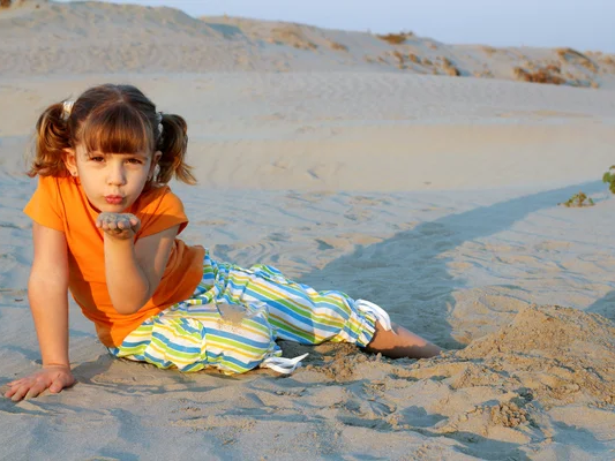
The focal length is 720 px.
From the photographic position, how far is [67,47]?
18.7 meters

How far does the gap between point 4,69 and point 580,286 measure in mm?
15677

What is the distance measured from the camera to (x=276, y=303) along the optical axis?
9.71 feet

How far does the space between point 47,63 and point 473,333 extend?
1638 centimetres

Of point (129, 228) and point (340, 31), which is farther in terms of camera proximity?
point (340, 31)

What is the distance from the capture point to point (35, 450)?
1.86 metres

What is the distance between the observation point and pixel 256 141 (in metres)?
9.83

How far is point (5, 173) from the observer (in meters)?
7.91

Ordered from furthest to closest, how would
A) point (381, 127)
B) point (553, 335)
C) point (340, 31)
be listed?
point (340, 31) > point (381, 127) > point (553, 335)

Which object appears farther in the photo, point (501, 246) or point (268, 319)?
point (501, 246)

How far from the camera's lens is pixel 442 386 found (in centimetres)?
235

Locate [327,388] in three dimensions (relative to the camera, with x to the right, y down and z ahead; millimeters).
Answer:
(65, 526, 2373)

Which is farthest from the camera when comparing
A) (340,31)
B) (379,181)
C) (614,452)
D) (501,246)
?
(340,31)

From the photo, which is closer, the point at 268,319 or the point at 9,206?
the point at 268,319

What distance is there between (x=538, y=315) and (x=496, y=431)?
97cm

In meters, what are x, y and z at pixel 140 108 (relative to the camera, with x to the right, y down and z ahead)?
(-0.58, -0.42, 2.45)

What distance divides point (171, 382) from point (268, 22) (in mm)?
25055

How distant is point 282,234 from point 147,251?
2780mm

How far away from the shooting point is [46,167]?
2.58 metres

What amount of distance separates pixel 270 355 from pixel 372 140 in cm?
743

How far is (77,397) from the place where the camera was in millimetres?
2310

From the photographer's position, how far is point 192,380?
2.55 m

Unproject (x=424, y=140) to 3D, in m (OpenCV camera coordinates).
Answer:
(1.60, -1.24, 9.85)
